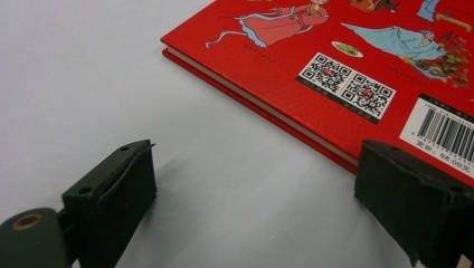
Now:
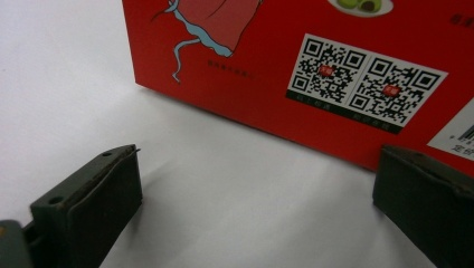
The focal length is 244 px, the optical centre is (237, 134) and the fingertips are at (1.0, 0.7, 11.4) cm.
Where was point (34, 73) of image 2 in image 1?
[51, 60]
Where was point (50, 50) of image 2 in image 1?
[64, 39]
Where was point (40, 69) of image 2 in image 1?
[57, 57]
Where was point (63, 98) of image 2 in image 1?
[84, 83]
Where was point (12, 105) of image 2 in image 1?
[35, 90]
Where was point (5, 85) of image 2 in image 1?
[24, 72]
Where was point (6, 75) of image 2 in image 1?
[23, 63]
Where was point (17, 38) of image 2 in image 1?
[29, 29]
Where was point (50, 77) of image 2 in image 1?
[68, 64]
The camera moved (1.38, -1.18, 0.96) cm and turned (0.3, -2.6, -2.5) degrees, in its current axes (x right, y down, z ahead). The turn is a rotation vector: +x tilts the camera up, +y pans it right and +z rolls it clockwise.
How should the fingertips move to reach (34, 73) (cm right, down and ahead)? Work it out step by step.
Same point in image 1: (51, 60)
Lens distortion: small
With the camera's turn undone = (51, 60) rotated by (-0.3, 2.6, 2.5) degrees = (71, 56)
Shift in x = 71 - 34 = 37 px
Pixels from centre = 71 - 237 = -166 px
Depth = (focal length * move right - pixels from centre * move ahead) / shift = (244 * 1.38 - (-166) * 0.96) / 37 = (336.72 - (-159.36)) / 37 = 496.08 / 37 = 13.4 cm
Right of the camera ≈ -11.3 cm
Down from the camera ≈ -3.4 cm
Offset = (right, down, depth) - fingertips = (-11.3, -3.4, 13.4) - (1.0, 0.7, 11.4) = (-12.3, -4.1, 2.0) cm
Between the fingers? no
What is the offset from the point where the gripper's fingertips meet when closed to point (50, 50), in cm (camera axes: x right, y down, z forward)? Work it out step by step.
Same point in image 1: (64, 39)
Lens distortion: small
With the camera's turn undone = (64, 39) rotated by (-0.3, 2.6, 2.5) degrees = (85, 36)
Shift in x = 85 - 50 = 35 px
Pixels from centre = 85 - 237 = -152 px
Depth = (focal length * move right - pixels from centre * move ahead) / shift = (244 * 1.38 - (-152) * 0.96) / 35 = (336.72 - (-145.92)) / 35 = 482.64 / 35 = 13.8 cm
Right of the camera = (x - centre x) * depth / focal length = (50 - 237) * 13.8 / 244 = -10.6 cm
Down from the camera = (y - centre y) * depth / focal length = (50 - 134) * 13.8 / 244 = -4.8 cm
Offset = (right, down, depth) - fingertips = (-10.6, -4.8, 13.8) - (1.0, 0.7, 11.4) = (-11.6, -5.5, 2.4) cm
Between the fingers? no
